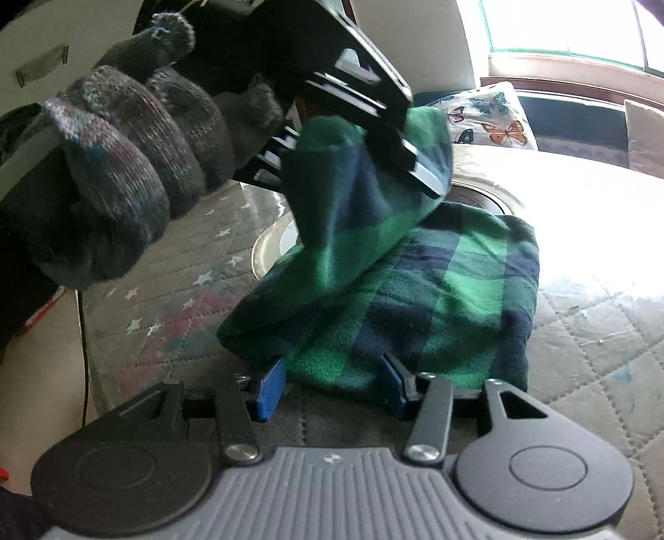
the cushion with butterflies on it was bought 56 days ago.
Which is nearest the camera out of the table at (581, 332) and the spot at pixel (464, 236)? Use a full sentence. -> Of the table at (581, 332) and the spot at pixel (464, 236), nearest the camera position is the table at (581, 332).
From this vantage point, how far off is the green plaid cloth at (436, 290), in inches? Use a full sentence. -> The depth of the green plaid cloth at (436, 290) is 7.5 inches.
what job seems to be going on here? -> it looks like a piece of fabric is being folded or unfolded with grippers.
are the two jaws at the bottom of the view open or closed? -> open
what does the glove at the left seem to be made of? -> it looks like it's knitted from a grey, woolly yarn.
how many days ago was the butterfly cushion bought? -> it was bought 56 days ago.
